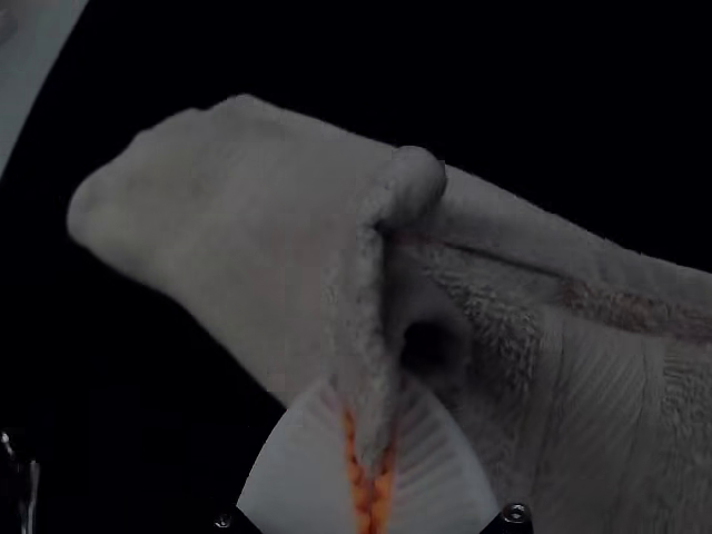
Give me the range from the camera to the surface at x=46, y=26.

roughly 0.551 m

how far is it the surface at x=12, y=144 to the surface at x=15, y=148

roughly 0.013 m

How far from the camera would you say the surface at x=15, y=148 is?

roughly 0.527 m

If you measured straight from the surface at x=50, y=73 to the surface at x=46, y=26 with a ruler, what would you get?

roughly 0.088 m

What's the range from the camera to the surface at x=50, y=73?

roughly 0.526 m

